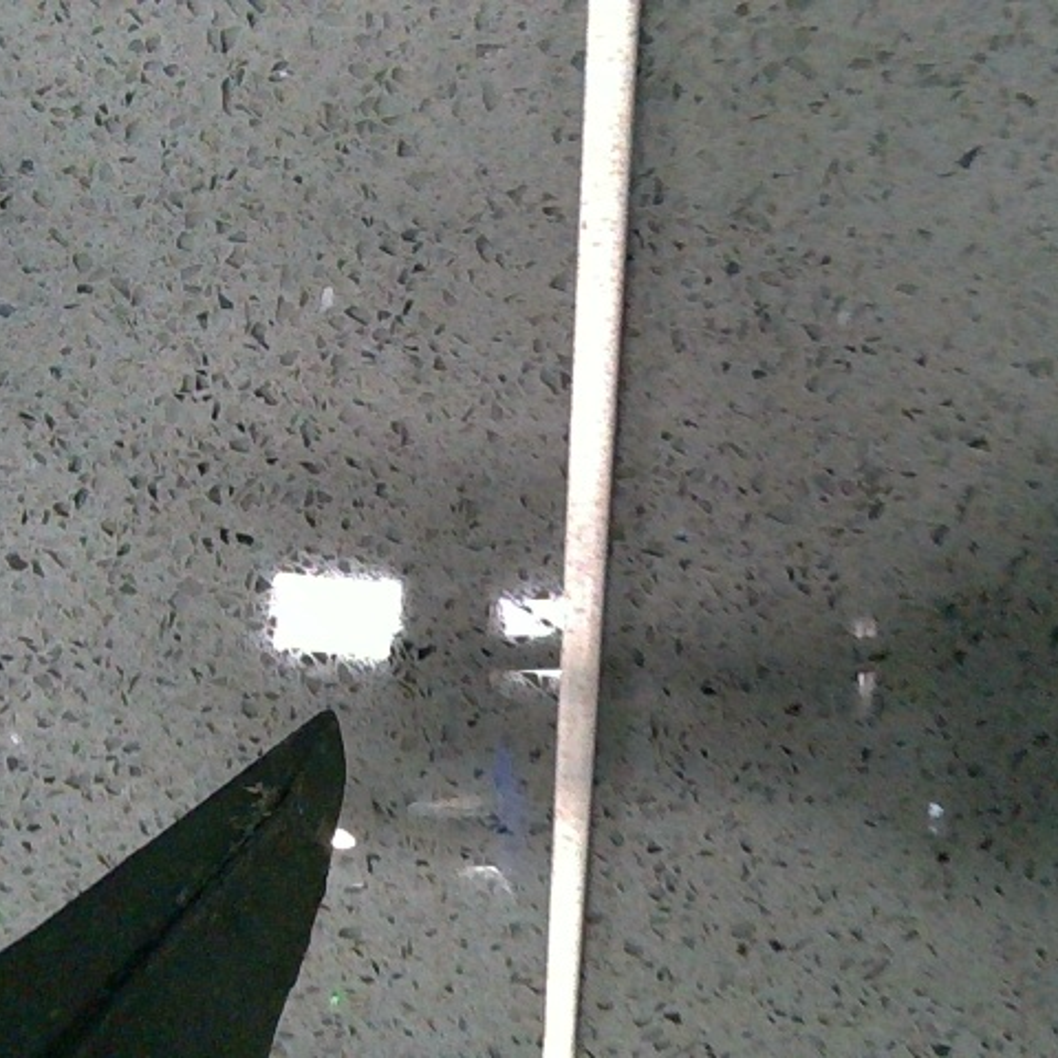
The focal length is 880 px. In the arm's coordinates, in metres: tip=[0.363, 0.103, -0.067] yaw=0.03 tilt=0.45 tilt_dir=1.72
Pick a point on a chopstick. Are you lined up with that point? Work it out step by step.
Chopstick: at (591, 508)
Where the gripper would land: (680, 666)
Error right in the image ≈ -0.014 m
Error up in the image ≈ 0.024 m
Image right, in the arm's axes = (cos(yaw), sin(yaw)) = (cos(0.03), sin(0.03)) = (1.000, 0.030)
Image up, in the arm's axes = (-sin(yaw), cos(yaw)) = (-0.030, 1.000)
Move = error right × image right + error up × image up = -0.014 × (1.000, 0.030) + 0.024 × (-0.030, 1.000) = (-0.015, 0.024) m
Target = tip + move = (0.363, 0.103) + (-0.015, 0.024) = (0.348, 0.127) m
Length of the move = √((-0.015)² + 0.024²) = 0.028 m
Lined up (within 0.02 m)? 0.028 ≥ 0.02, so no
